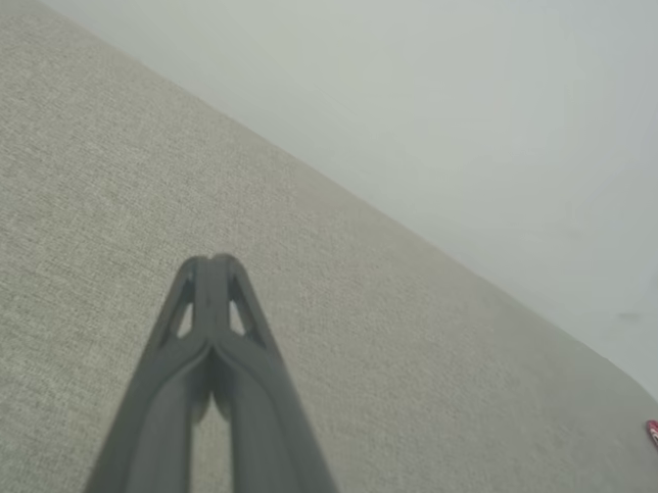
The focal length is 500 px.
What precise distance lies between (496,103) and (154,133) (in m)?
0.477

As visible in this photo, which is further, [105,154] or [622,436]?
[622,436]

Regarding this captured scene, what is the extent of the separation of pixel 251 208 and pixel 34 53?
19.1cm

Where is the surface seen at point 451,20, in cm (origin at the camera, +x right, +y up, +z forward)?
(13.9, 26.3, 60.8)

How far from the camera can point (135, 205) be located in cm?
27.6

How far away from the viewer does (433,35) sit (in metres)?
0.616

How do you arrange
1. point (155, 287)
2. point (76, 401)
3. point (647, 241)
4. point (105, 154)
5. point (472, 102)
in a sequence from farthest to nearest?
point (647, 241), point (472, 102), point (105, 154), point (155, 287), point (76, 401)

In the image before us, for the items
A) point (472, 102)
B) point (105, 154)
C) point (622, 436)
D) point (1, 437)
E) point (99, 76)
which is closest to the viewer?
point (1, 437)

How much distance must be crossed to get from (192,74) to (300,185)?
277 mm

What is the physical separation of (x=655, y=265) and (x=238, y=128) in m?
0.710

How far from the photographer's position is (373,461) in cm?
27.2

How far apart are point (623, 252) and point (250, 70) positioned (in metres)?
0.617

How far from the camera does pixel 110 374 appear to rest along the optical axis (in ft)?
0.662

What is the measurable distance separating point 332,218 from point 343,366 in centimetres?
16.2

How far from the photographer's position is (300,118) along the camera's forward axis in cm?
66.2

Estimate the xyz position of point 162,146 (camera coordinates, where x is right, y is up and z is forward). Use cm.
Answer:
(-11.6, 7.1, 33.9)

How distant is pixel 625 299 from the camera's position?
35.14 inches

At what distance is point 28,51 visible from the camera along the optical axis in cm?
31.6

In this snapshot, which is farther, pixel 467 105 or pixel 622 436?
pixel 467 105

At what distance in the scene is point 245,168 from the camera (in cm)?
39.5

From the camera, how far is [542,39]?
63.0 centimetres

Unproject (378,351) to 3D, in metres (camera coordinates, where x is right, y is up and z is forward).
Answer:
(0.030, -0.067, 0.335)
